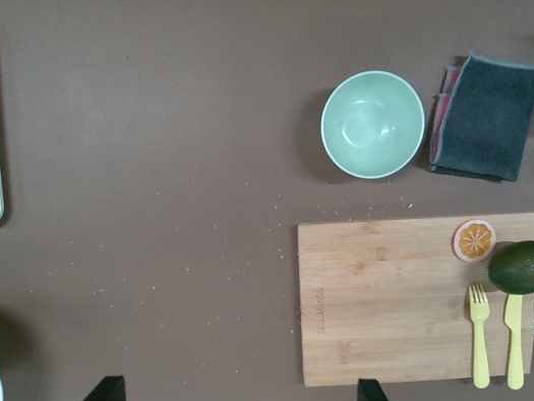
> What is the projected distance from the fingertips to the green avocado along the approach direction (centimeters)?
30.4cm
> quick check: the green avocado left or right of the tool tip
right
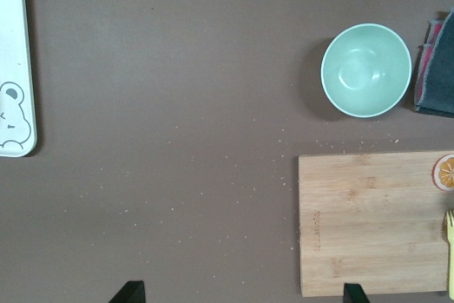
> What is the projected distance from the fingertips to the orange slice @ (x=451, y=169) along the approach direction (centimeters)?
34.3cm
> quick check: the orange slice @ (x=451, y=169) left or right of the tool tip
right
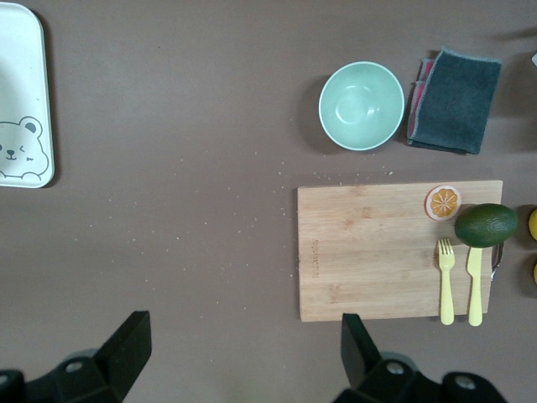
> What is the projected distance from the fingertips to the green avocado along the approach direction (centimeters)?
30.3cm
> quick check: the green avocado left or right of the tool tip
right
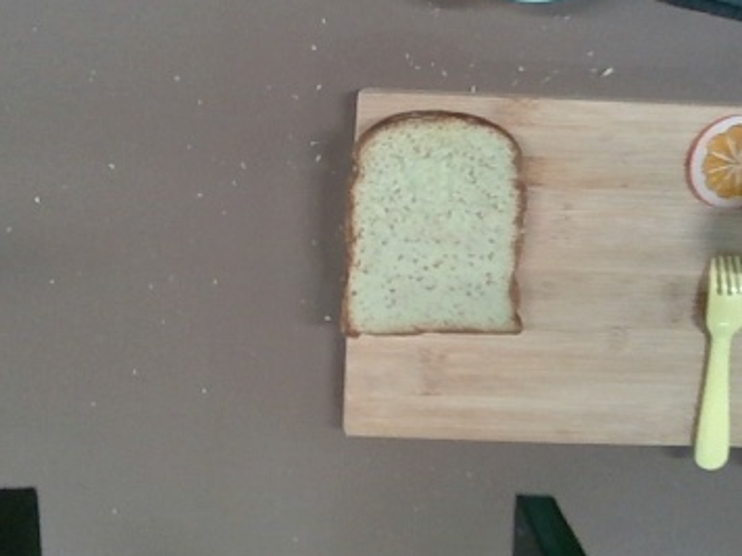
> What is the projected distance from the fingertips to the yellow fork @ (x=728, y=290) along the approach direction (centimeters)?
34.2cm
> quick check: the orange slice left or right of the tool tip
right
